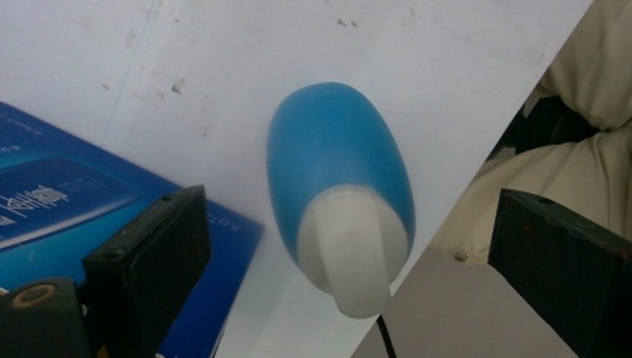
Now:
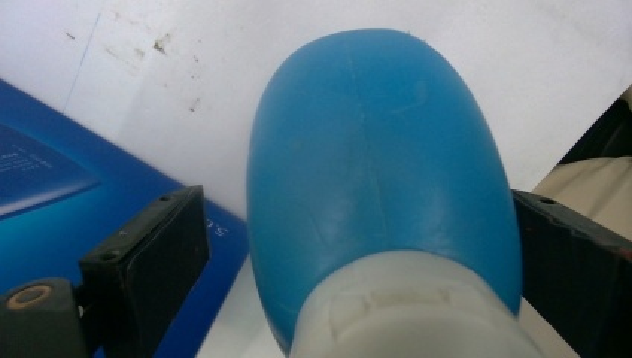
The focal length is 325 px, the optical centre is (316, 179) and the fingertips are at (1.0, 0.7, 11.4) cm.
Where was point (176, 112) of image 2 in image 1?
[192, 138]
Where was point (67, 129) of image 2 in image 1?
[108, 158]
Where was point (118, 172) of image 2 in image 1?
[153, 187]
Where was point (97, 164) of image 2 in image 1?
[137, 183]
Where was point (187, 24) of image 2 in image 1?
[197, 71]
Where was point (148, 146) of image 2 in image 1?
[172, 167]
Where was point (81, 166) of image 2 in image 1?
[126, 185]
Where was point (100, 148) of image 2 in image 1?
[136, 171]
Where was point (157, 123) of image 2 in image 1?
[177, 148]
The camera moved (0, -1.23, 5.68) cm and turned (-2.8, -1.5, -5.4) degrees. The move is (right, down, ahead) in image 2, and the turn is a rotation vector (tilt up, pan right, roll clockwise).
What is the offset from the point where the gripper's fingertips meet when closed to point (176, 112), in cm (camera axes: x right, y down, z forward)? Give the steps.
Match in image 1: (192, 138)
Lens distortion: small
Without the rotation = (192, 138) rotated by (2.8, 1.5, 5.4) degrees = (206, 111)
Parallax in x = 206 - 176 = 30 px
Pixels from centre = 206 - 316 = -110 px
Depth = (focal length * move right - pixels from centre * move ahead) / parallax = (325 * 0 - (-110) * 5.68) / 30 = (0 - (-624.8)) / 30 = 624.8 / 30 = 20.8 cm
Right of the camera = (x - centre x) * depth / focal length = (176 - 316) * 20.8 / 325 = -9.0 cm
Down from the camera = (y - centre y) * depth / focal length = (112 - 179) * 20.8 / 325 = -4.3 cm
From the fingertips = (right, down, depth) - fingertips = (-9.0, -4.3, 20.8) - (1.0, 0.7, 11.4) = (-10.0, -5.0, 9.4) cm
Would closing now pinch that exact spot? no
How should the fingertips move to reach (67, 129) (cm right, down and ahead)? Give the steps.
Match in image 1: (108, 158)
Lens distortion: small
Without the rotation = (108, 158) rotated by (2.8, 1.5, 5.4) degrees = (122, 124)
Parallax in x = 122 - 67 = 55 px
Pixels from centre = 122 - 316 = -194 px
Depth = (focal length * move right - pixels from centre * move ahead) / parallax = (325 * 0 - (-194) * 5.68) / 55 = (0 - (-1101.92)) / 55 = 1101.92 / 55 = 20.0 cm
Right of the camera: about -15.5 cm
Down from the camera: about -3.1 cm
From the fingertips = (right, down, depth) - fingertips = (-15.5, -3.1, 20.0) - (1.0, 0.7, 11.4) = (-16.5, -3.8, 8.6) cm
Would closing now pinch that exact spot? no
